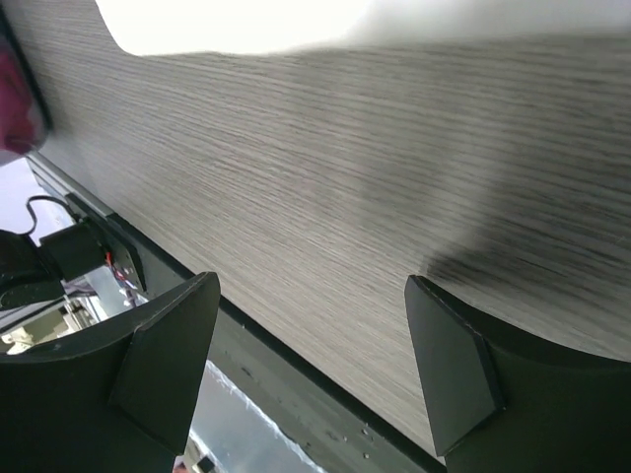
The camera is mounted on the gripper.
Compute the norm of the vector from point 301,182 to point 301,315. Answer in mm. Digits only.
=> 92
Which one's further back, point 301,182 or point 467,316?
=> point 301,182
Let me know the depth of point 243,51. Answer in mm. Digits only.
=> 168
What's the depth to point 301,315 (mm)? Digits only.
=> 236
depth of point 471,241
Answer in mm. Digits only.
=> 131
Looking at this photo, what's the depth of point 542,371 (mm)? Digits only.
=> 60
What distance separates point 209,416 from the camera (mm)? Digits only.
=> 546
